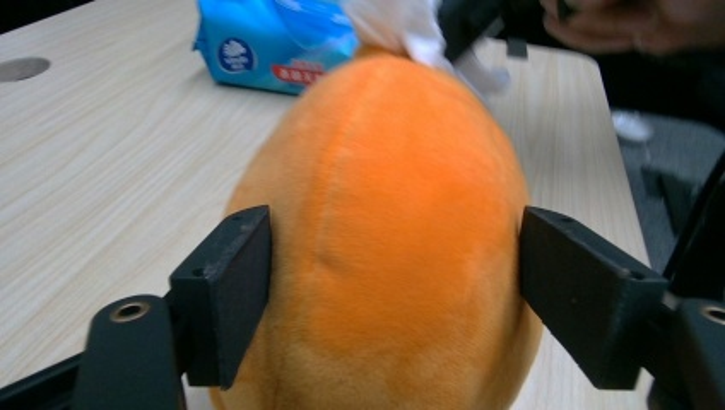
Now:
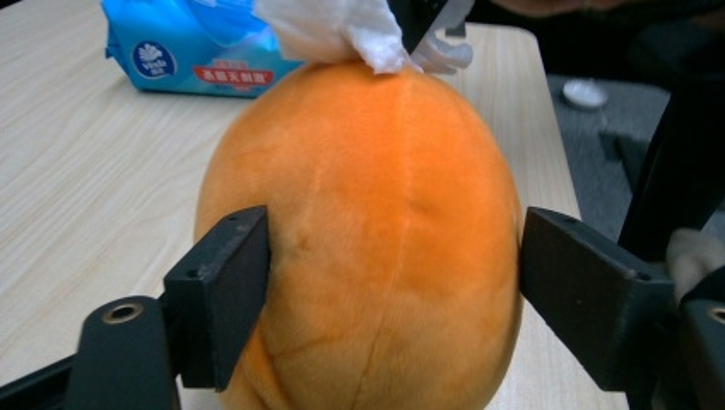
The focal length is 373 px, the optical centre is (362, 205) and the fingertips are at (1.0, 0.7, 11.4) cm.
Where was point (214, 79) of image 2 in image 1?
[289, 78]
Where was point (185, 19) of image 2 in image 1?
[271, 20]
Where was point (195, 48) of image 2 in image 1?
[277, 48]
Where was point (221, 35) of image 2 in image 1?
[303, 37]
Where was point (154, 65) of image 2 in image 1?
[236, 61]
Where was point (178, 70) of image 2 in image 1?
[257, 67]
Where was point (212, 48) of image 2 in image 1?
[293, 49]
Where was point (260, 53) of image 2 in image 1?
[337, 57]
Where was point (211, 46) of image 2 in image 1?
[292, 47]
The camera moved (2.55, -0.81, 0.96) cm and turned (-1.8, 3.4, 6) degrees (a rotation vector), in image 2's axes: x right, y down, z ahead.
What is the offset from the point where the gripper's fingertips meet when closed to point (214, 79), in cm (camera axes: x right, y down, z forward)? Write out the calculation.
Match in image 1: (289, 78)
Lens distortion: small
With the camera's turn undone = (289, 78) rotated by (1.8, -3.4, -6) degrees = (251, 73)
Parallax in x = 251 - 214 = 37 px
Pixels from centre = 251 - 362 = -111 px
Depth = (focal length × move right - pixels from centre × move ahead) / parallax = (373 × 2.55 - (-111) × 0.96) / 37 = (951.15 - (-106.56)) / 37 = 1057.71 / 37 = 28.6 cm
Right of the camera = (x - centre x) × depth / focal length = (214 - 362) × 28.6 / 373 = -11.3 cm
Down from the camera = (y - centre y) × depth / focal length = (79 - 205) × 28.6 / 373 = -9.7 cm
From the fingertips = (right, down, depth) - fingertips = (-11.3, -9.7, 28.6) - (1.0, 0.7, 11.4) = (-12.3, -10.4, 17.2) cm
Between the fingers? no
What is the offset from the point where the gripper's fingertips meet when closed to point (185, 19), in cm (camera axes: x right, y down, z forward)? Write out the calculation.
Match in image 1: (271, 20)
Lens distortion: small
With the camera's turn undone = (271, 20) rotated by (1.8, -3.4, -6) degrees = (225, 14)
Parallax in x = 225 - 185 = 40 px
Pixels from centre = 225 - 362 = -137 px
Depth = (focal length × move right - pixels from centre × move ahead) / parallax = (373 × 2.55 - (-137) × 0.96) / 40 = (951.15 - (-131.52)) / 40 = 1082.67 / 40 = 27.1 cm
Right of the camera ≈ -13.0 cm
Down from the camera ≈ -13.7 cm
From the fingertips = (right, down, depth) - fingertips = (-13.0, -13.7, 27.1) - (1.0, 0.7, 11.4) = (-14.0, -14.4, 15.7) cm
Between the fingers? no
